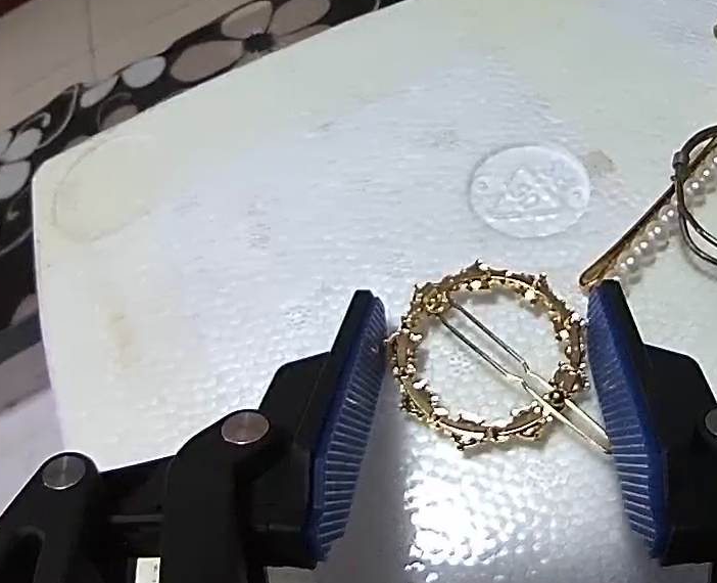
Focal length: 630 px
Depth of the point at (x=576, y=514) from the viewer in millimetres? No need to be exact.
108 mm from the camera.
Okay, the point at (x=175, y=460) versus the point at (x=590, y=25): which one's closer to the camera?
That's the point at (x=175, y=460).
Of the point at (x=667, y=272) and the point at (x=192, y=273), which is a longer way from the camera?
Farther: the point at (x=192, y=273)
